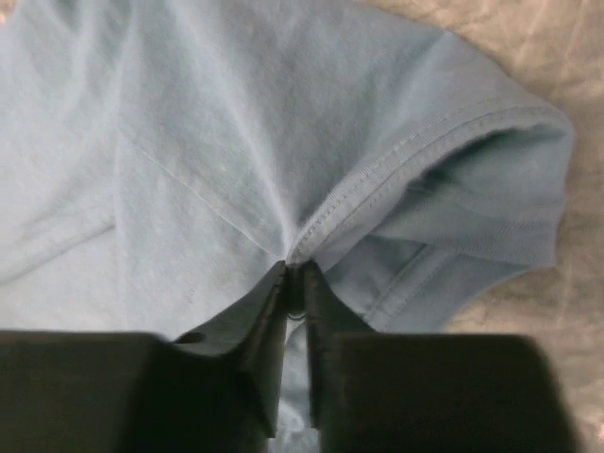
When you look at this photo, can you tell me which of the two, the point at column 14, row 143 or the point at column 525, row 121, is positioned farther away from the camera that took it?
The point at column 14, row 143.
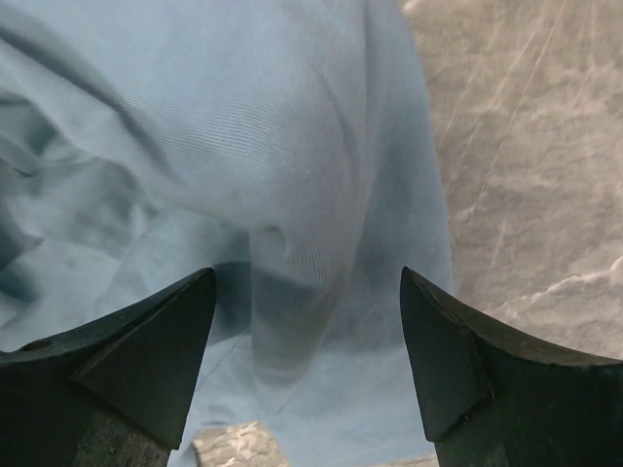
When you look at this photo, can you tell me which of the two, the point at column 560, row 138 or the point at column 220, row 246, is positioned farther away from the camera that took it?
The point at column 560, row 138.
